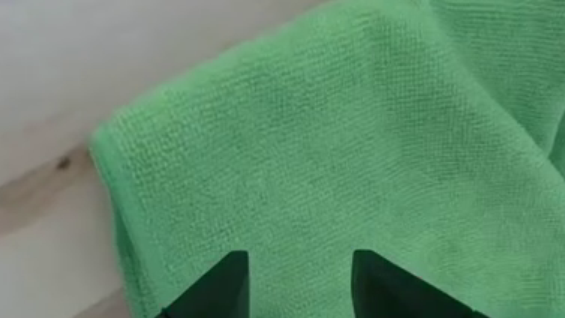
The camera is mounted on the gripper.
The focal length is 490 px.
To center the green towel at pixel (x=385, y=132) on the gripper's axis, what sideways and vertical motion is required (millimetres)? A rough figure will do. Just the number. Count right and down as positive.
(+34, -16)
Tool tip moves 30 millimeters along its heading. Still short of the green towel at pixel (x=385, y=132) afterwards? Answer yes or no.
Yes
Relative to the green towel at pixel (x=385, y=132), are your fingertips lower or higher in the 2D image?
Lower
